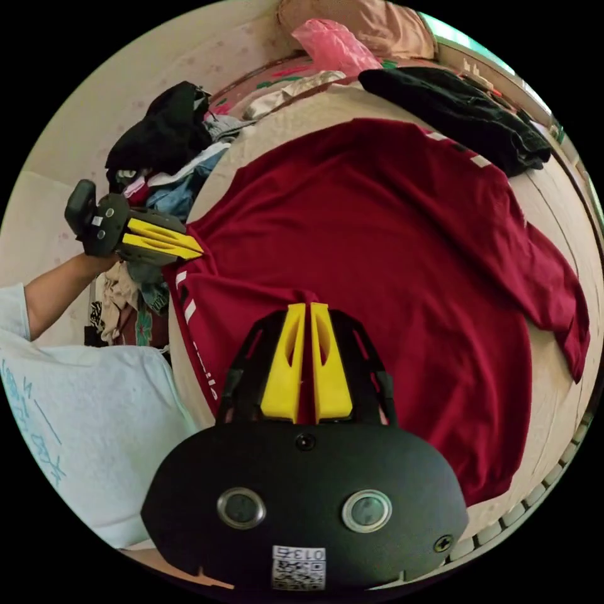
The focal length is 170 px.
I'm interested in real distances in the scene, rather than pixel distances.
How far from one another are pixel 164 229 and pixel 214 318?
0.405ft

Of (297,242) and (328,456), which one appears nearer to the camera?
(328,456)

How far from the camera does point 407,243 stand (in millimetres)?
140

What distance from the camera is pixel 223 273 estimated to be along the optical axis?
0.199 meters

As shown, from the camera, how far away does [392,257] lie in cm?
14.4

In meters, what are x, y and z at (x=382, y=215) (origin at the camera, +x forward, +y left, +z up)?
(0.149, -0.080, 0.089)

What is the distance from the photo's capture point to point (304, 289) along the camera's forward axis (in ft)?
0.541

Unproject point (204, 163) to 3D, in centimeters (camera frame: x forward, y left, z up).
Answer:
(26.6, 20.7, 30.4)

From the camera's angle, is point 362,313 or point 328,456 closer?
point 328,456

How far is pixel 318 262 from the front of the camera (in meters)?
0.167

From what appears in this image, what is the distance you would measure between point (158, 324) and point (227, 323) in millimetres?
377

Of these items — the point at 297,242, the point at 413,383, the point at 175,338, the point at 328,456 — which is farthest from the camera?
the point at 175,338

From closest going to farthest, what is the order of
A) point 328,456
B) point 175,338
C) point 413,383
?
point 328,456 → point 413,383 → point 175,338

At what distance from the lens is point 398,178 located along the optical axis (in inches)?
5.39

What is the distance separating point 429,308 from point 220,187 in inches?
13.48

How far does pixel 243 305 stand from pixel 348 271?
0.113m

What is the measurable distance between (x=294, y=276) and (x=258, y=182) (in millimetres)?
142

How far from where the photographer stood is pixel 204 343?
18.6 centimetres

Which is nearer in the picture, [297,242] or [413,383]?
[413,383]

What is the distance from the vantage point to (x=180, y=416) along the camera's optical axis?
214 millimetres

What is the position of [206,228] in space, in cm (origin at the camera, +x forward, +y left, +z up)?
(21.4, 13.5, 10.9)

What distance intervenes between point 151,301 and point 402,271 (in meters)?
0.490

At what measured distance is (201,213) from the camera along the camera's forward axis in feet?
0.815
